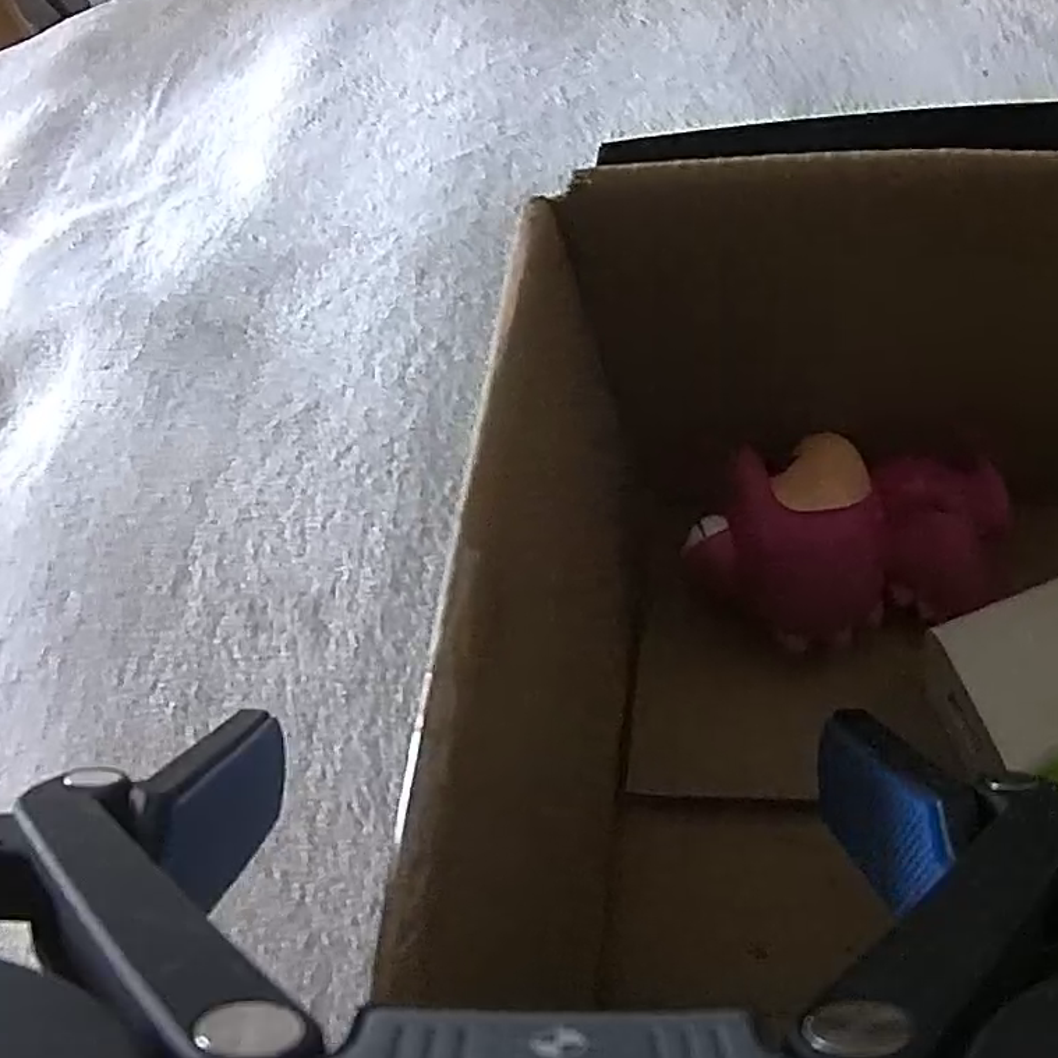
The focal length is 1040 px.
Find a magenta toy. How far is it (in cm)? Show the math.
Location: (810, 547)
Edge pixels: (828, 645), (862, 458)
Size in the image = √((862 - 828)² + (645 - 458)²) = 190 px
Real size ≈ 3.6 cm
Distance from the camera = focal length × real size / size in the image = 1040 × 3.6 / 190 = 19.7 cm
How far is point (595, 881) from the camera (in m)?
0.178
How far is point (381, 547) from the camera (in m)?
0.266
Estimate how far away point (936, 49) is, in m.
0.350
